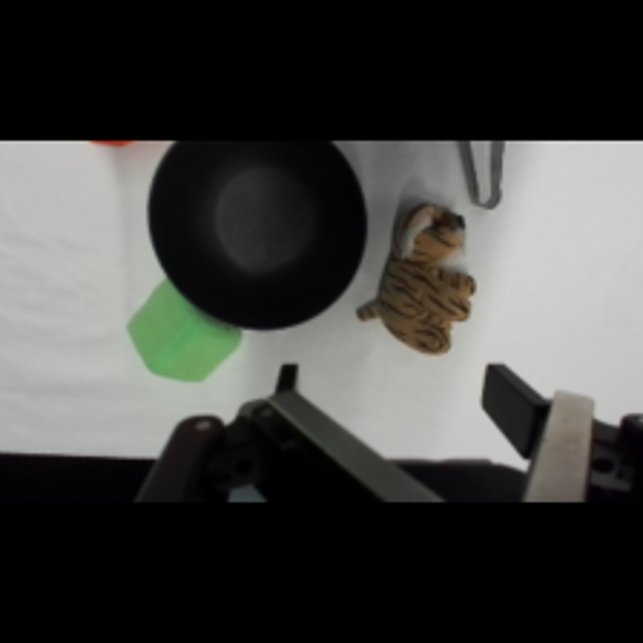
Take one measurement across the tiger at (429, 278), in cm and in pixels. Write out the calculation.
Actual span: about 12.6 cm
Edge pixels: (399, 341), (460, 217)
Apparent span = sqrt((460 - 399)^2 + (341 - 217)^2) = 138 px
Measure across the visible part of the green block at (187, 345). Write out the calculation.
Actual span: about 9.8 cm
Edge pixels: (139, 311), (216, 366)
Apparent span = sqrt((216 - 139)^2 + (366 - 311)^2) = 95 px
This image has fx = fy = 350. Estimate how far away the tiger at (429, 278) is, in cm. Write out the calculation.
Depth = focal length * actual span / apparent span = 350 * 12.6 / 138 = 32.0 cm
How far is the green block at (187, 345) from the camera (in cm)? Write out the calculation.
Depth = focal length * actual span / apparent span = 350 * 9.8 / 95 = 36.1 cm
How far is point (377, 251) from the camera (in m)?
0.361
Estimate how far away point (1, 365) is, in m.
0.385
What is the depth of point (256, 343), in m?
0.392
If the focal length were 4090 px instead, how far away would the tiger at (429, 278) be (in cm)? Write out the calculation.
Depth = focal length * actual span / apparent span = 4090 * 12.6 / 138 = 373.4 cm
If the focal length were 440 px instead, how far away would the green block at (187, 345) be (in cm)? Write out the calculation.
Depth = focal length * actual span / apparent span = 440 * 9.8 / 95 = 45.4 cm
